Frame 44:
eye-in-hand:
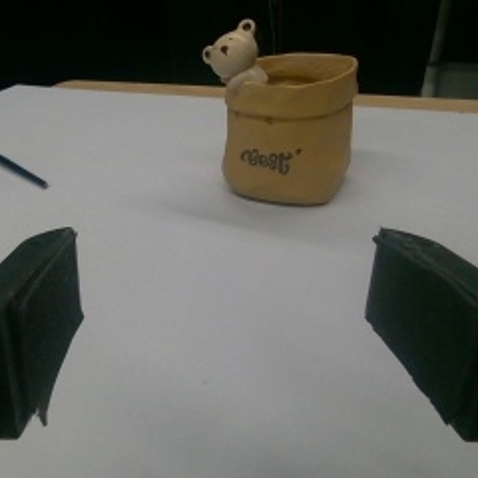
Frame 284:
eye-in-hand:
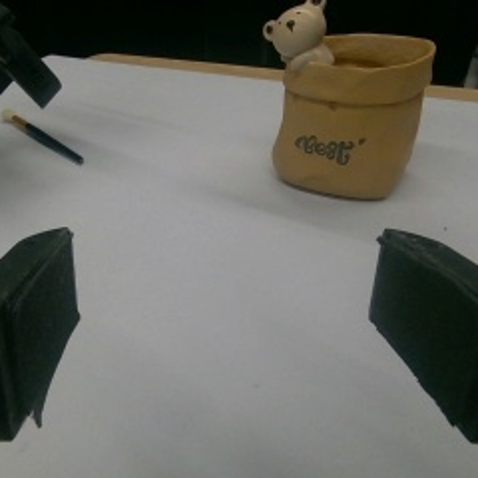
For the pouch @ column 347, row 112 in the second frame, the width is seven centimetres.
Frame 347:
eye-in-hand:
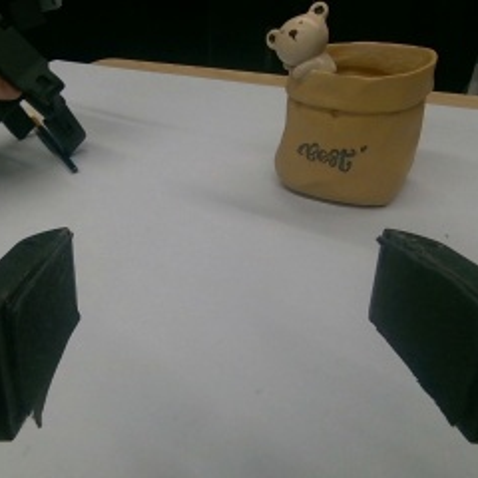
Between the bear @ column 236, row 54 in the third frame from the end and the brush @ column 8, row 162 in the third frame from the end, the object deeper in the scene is the brush.
